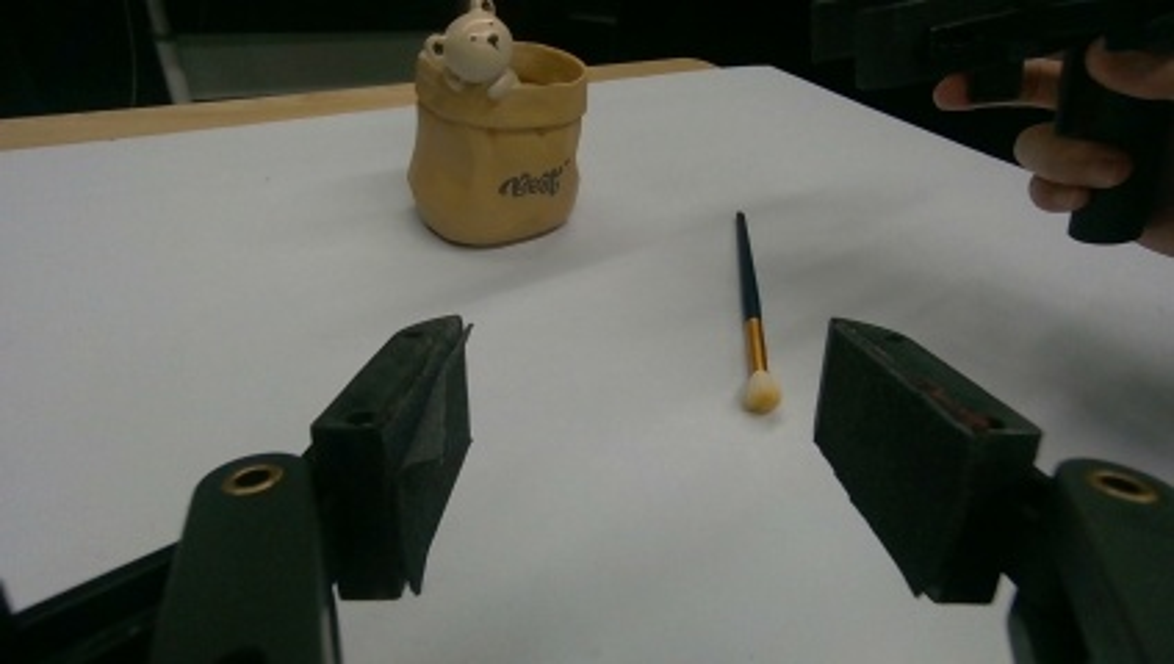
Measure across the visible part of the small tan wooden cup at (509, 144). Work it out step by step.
True span ≈ 7.3 cm
Endpoints: (416, 137), (574, 149)
Span in the image = √((574 - 416)² + (149 - 137)²) = 158 px
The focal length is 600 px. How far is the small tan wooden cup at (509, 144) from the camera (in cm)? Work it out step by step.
Depth = focal length · true span / span in the image = 600 · 7.3 / 158 = 27.7 cm
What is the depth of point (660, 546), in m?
0.177
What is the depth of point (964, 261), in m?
0.359
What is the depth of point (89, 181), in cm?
29.2
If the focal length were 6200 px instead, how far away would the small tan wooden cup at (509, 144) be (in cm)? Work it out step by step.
Depth = focal length · true span / span in the image = 6200 · 7.3 / 158 = 286.5 cm
